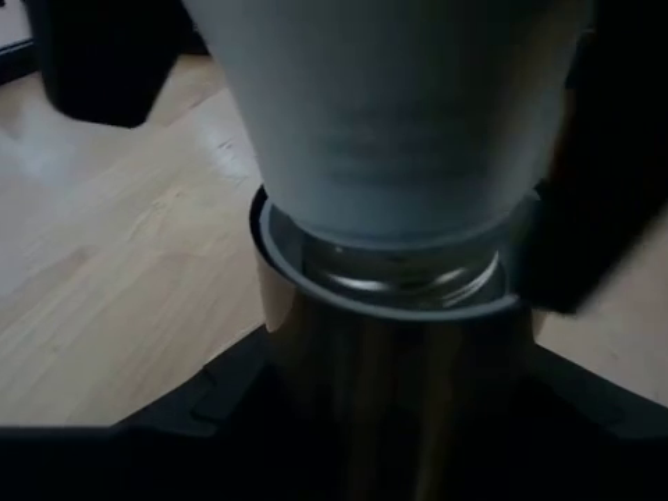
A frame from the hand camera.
What's the distance from my viewpoint to the spot at pixel (77, 400)?
(1) 13.0cm
(2) 5.0cm
(3) 3.0cm
(4) 8.0cm
1
Out of the spot at pixel (160, 273) and the spot at pixel (177, 402), which is closer in?
(1) the spot at pixel (160, 273)
(2) the spot at pixel (177, 402)
2
Is the spot at pixel (130, 309) more than 20cm from where the picture was taken?
(1) No
(2) Yes
1
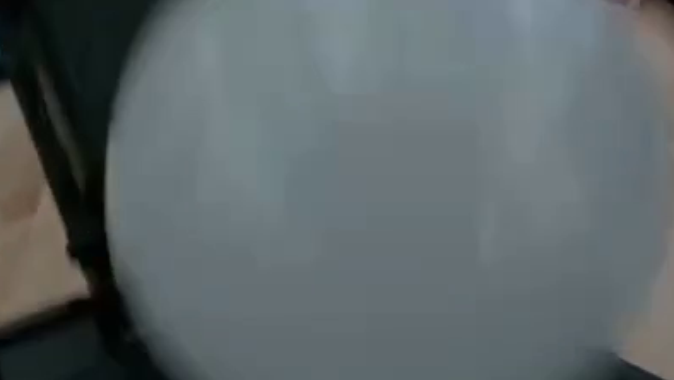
What's the distance from my viewpoint to the spot at pixel (320, 26)?
(1) 21.3cm
(2) 6.1cm
(3) 11.5cm
(4) 39.7cm
2
Out of the spot at pixel (33, 343) and the spot at pixel (317, 160), which is closer in?
(1) the spot at pixel (33, 343)
(2) the spot at pixel (317, 160)
2
Is the spot at pixel (223, 374) more than 10cm from where the picture was taken?
(1) Yes
(2) No
2
